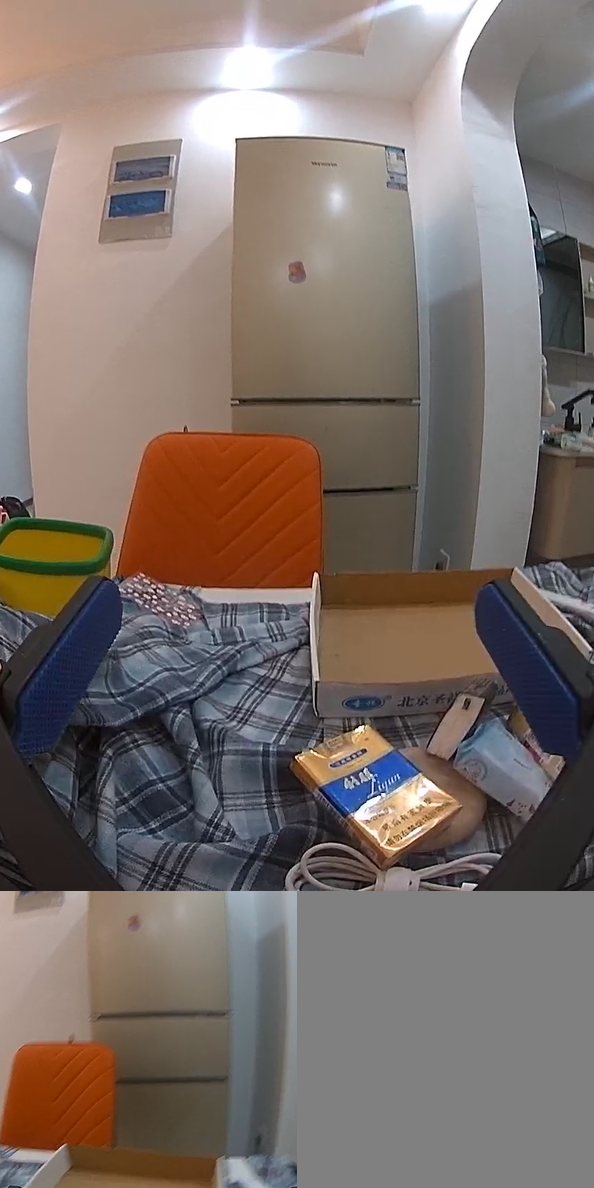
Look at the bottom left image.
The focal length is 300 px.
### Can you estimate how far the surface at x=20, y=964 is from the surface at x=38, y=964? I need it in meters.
0.12

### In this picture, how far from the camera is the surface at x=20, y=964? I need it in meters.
1.64

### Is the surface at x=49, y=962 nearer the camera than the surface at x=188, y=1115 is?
no

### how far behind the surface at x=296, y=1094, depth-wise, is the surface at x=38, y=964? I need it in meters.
0.48

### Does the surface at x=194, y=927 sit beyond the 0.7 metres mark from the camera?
yes

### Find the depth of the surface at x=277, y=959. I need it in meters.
1.22

